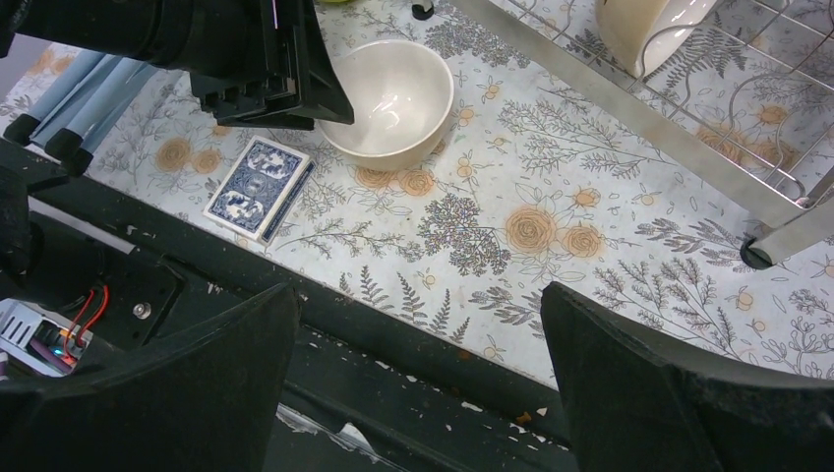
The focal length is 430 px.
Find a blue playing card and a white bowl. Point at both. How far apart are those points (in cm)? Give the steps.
Blue playing card: pixel (250, 196), depth ≈ 37.5 cm
White bowl: pixel (394, 74), depth ≈ 37.9 cm
Gap across the image ≈ 16.8 cm
Depth gap = 37.9 - 37.5 = 0.4 cm
Straight-line distance = √(gap across the image² + depth gap²) = √(16.8² + 0.4²) = 16.8 cm
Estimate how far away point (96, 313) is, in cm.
36.5
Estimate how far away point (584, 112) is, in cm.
37.9
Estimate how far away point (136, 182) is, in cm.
42.2
